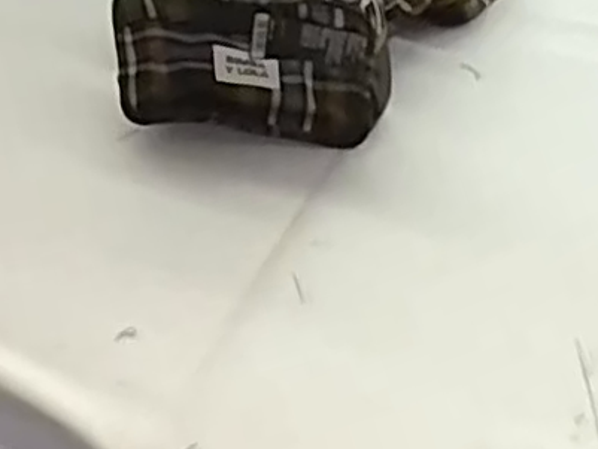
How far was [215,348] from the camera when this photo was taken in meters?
0.624

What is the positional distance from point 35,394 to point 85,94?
29.6 centimetres

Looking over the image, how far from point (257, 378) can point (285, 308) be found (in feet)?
0.185

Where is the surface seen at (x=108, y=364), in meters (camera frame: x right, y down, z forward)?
(-0.118, 0.087, 0.606)

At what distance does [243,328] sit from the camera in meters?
0.637

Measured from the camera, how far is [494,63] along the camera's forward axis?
814 millimetres

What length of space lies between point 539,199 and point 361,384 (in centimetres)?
19.8

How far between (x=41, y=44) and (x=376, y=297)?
43.0 centimetres

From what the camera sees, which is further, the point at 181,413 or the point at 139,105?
the point at 139,105

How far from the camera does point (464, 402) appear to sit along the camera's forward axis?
1.944 ft

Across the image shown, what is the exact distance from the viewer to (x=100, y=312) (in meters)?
0.634

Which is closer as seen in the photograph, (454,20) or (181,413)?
(181,413)

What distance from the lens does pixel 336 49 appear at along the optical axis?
0.698 m

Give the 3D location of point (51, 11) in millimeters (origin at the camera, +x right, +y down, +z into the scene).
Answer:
(-229, -197, 891)

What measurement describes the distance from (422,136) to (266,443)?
280 mm

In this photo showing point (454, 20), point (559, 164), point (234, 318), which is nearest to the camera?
point (234, 318)

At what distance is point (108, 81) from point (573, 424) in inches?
17.47

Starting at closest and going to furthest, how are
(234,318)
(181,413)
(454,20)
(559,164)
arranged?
(181,413) < (234,318) < (559,164) < (454,20)

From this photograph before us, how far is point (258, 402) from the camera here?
59.7cm

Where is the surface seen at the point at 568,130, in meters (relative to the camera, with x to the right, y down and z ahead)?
(0.208, -0.072, 0.740)

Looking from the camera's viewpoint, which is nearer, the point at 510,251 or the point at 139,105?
the point at 510,251

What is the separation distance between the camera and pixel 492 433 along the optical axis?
57.8cm

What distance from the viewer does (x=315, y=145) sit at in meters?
0.745
